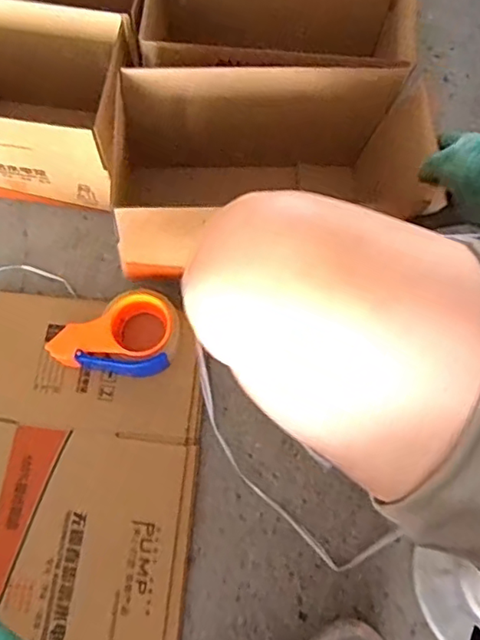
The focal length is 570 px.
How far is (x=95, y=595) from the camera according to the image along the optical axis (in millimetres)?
685

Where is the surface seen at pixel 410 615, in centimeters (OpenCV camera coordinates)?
(19.5, 33.8, 73.1)

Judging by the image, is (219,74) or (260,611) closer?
(219,74)

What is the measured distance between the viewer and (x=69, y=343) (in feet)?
2.29

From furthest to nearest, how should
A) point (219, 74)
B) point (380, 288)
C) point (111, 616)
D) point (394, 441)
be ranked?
point (111, 616), point (219, 74), point (394, 441), point (380, 288)

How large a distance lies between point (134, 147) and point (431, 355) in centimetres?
56.3

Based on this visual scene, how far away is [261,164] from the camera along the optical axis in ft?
2.66

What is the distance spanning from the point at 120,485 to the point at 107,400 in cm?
10.4

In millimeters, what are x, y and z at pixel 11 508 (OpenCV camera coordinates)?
(-280, 224, 710)

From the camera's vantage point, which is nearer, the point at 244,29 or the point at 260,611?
the point at 260,611

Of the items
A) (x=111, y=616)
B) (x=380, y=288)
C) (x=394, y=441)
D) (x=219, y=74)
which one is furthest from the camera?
(x=111, y=616)

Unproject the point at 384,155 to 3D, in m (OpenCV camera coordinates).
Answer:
(0.206, -0.240, 0.811)

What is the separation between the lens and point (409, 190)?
0.83 m

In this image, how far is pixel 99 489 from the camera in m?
0.72

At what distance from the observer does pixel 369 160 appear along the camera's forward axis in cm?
81.4

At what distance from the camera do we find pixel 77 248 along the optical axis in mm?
809

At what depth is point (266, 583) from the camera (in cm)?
72.9

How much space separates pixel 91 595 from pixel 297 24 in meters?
0.79

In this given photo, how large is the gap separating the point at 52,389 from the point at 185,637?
1.087 feet

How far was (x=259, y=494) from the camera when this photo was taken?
2.411 ft

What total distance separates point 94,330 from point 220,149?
30.8 centimetres

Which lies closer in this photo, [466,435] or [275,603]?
[466,435]

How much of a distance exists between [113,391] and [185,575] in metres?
0.23
